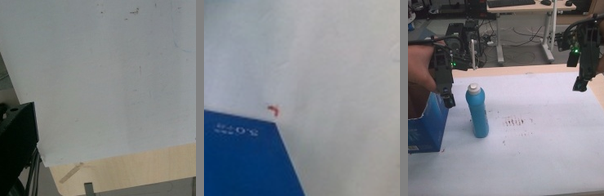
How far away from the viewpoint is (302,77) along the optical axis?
281mm

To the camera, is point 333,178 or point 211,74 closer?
point 211,74

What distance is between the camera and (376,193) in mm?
335

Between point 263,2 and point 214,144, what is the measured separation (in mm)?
108

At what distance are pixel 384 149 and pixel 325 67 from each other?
9.1 cm

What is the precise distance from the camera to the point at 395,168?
1.084ft

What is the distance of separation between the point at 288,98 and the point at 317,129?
0.037 metres

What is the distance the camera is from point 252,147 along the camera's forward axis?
0.227 metres

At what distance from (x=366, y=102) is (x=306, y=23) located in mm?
81

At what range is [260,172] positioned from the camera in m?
0.199

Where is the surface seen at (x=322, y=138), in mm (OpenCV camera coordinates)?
(15, 33, 303)

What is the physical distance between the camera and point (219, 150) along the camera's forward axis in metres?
0.207

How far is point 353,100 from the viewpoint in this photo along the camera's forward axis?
0.298 meters

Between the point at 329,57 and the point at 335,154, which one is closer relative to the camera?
the point at 329,57

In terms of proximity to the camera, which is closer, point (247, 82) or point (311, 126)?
point (247, 82)

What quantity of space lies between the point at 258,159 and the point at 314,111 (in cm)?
9.0

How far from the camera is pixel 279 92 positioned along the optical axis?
28.0 cm

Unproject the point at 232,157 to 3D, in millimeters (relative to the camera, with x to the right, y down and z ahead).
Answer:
(-41, 35, 205)

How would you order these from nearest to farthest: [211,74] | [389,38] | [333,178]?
[211,74], [389,38], [333,178]

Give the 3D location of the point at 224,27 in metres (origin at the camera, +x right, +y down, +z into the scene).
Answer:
(-0.056, -0.052, 0.253)

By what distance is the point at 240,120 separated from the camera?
0.268 meters

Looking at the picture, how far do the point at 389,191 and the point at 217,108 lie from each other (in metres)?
0.172

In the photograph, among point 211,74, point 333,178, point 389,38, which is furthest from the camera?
point 333,178
